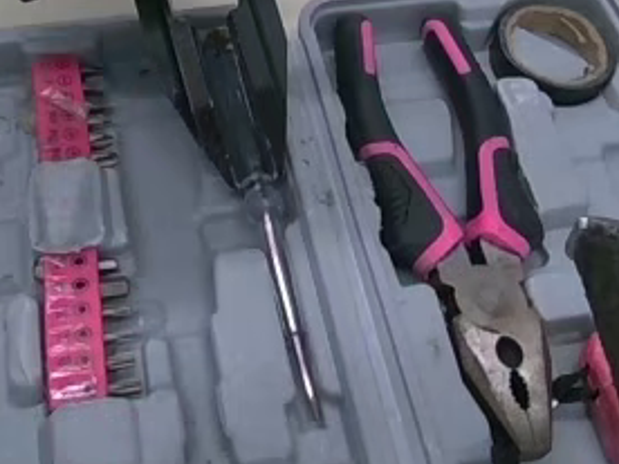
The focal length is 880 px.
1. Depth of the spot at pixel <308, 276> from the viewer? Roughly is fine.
26 centimeters
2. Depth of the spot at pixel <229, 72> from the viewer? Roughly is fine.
26 centimeters
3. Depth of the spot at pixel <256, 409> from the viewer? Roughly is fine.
23 centimeters
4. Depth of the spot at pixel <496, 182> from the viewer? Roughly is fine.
28 centimeters
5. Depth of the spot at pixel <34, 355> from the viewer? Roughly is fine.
24 centimeters
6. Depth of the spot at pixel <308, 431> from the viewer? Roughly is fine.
24 centimeters
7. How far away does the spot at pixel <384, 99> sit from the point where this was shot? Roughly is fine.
30 centimeters
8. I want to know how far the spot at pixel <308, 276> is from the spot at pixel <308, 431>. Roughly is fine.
4 centimeters
